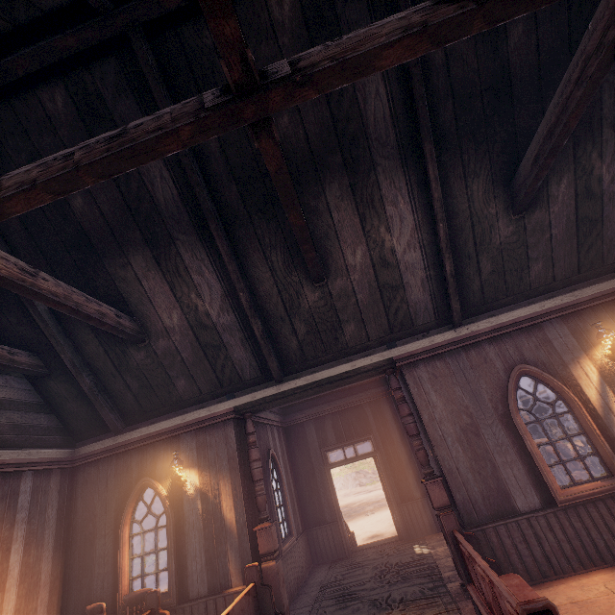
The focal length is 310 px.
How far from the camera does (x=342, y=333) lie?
667 centimetres

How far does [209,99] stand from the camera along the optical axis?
295 cm

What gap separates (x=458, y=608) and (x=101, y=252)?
849 cm

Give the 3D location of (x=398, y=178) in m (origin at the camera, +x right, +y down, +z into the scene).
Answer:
(1.67, -2.37, 5.64)

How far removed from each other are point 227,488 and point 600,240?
354 inches

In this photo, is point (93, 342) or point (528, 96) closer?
point (528, 96)

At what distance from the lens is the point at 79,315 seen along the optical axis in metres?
5.19

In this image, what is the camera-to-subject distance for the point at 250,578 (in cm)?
471

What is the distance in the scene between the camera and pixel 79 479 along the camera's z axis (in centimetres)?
698

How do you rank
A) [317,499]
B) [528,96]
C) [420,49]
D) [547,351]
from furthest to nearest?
[317,499] → [547,351] → [528,96] → [420,49]

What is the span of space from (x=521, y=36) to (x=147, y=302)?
26.5 feet

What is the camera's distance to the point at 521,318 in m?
6.25

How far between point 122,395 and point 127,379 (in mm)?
468

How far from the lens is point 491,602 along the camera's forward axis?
3.04 meters

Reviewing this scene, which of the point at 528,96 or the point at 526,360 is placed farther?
the point at 526,360

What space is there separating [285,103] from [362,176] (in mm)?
2936

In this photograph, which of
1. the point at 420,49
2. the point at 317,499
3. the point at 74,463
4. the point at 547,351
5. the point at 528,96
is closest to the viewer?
the point at 420,49

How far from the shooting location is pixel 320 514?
9125 millimetres

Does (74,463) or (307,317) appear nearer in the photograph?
(307,317)

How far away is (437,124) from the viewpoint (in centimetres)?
537

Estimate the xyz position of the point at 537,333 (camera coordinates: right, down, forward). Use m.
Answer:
(4.60, 0.53, 6.15)

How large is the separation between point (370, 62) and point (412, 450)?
9.55m

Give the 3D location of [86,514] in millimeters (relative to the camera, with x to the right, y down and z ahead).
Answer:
(-4751, 4462, 6625)
